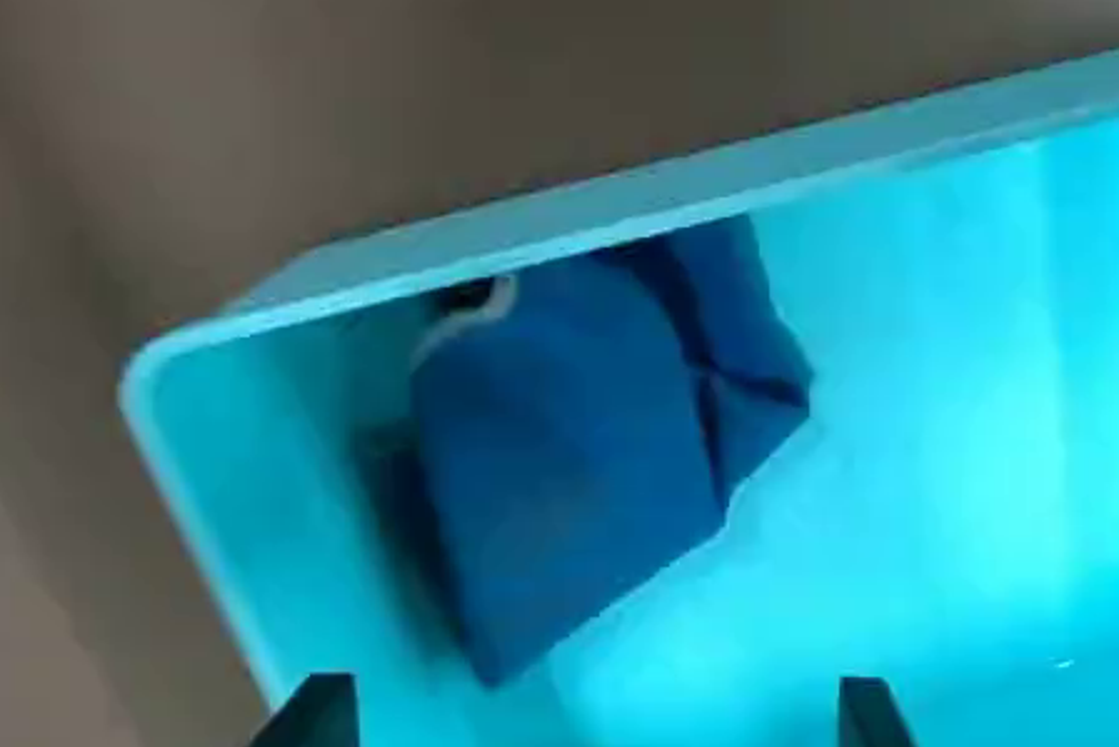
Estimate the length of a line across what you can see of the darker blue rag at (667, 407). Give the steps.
True size ≈ 12.7 cm
Edge pixels: (424, 512), (801, 350)
Apparent size = sqrt((801 - 424)^2 + (512 - 350)^2) = 410 px
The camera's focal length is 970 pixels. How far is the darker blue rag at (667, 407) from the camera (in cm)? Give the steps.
Depth = focal length * true size / apparent size = 970 * 12.7 / 410 = 30.0 cm
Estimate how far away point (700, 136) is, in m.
0.286
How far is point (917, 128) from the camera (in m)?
0.221
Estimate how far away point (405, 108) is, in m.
0.272
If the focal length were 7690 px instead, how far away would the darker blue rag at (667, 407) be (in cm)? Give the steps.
Depth = focal length * true size / apparent size = 7690 * 12.7 / 410 = 238.2 cm
